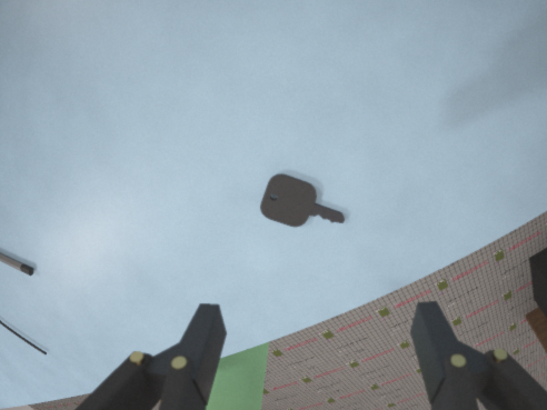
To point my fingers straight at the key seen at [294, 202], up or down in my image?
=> Up
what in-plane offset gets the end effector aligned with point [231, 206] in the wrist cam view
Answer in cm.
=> Left by 5 centimeters / up by 1 centimeter
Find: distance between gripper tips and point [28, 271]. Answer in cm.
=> 26 centimeters
